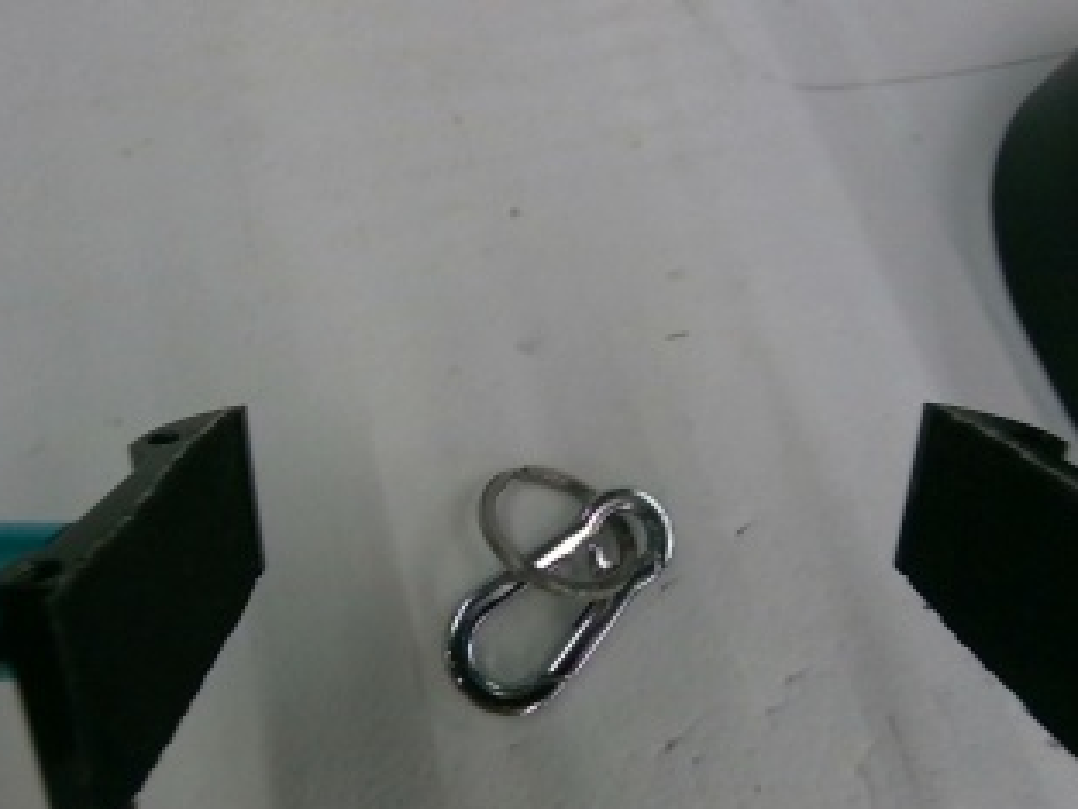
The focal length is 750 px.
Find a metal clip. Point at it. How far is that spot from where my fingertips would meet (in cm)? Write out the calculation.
Where the fingertips would meet: pixel (559, 455), depth ≈ 11.2 cm
Metal clip: pixel (642, 559), depth ≈ 13.9 cm
Forward = object depth - fingertip depth = 13.9 - 11.2 = 2.7 cm
Right of the fingertips ≈ 1.8 cm
Down from the fingertips ≈ 2.1 cm
Straight-line distance = sqrt(forward^2 + right^2 + down^2) = sqrt(2.7^2 + 1.8^2 + 2.1^2) = 3.9 cm
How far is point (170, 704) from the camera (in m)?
0.074
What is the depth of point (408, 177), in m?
0.164
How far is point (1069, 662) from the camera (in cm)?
7.3
